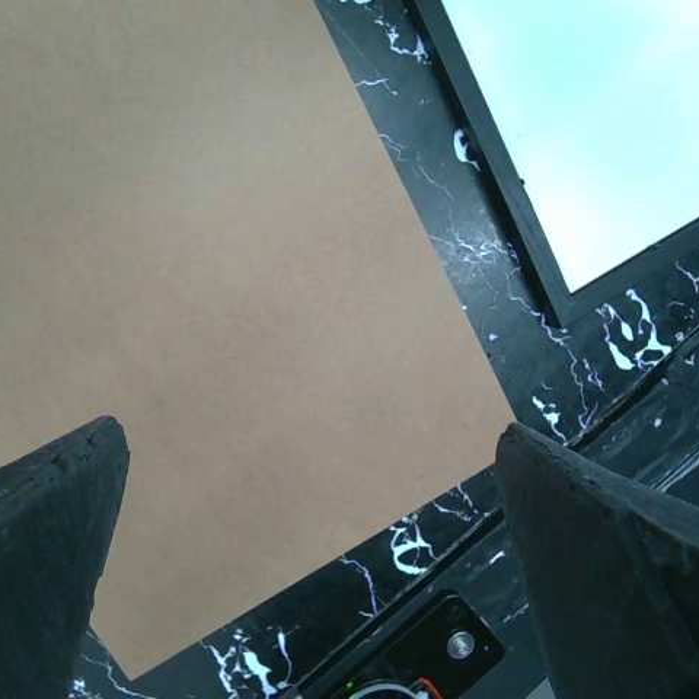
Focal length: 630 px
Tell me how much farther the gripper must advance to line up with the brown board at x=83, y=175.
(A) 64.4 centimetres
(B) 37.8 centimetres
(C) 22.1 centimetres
(C)
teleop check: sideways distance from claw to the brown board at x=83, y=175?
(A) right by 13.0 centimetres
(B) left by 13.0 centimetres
(B)
